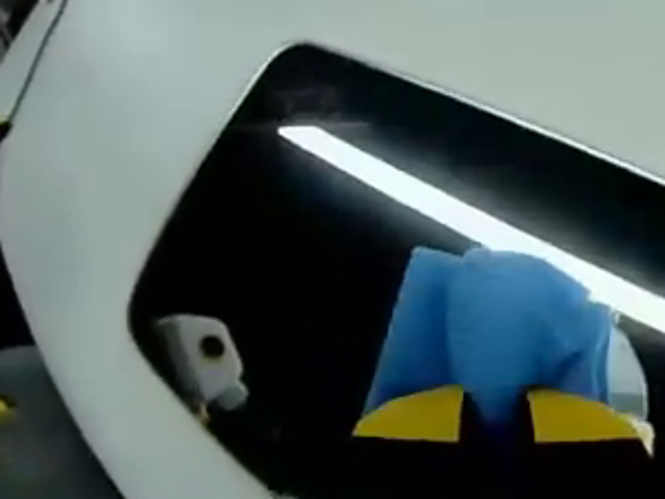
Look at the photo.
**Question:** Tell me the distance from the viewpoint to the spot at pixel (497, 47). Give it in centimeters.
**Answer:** 16.2 cm

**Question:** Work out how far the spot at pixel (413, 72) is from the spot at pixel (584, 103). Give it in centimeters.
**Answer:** 7.0 cm

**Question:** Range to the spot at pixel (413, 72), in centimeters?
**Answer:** 17.7 cm

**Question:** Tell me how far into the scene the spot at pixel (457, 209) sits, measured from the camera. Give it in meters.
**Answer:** 0.150 m

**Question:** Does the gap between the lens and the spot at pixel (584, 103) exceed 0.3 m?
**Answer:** no

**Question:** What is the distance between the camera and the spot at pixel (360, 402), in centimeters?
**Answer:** 15.1 cm

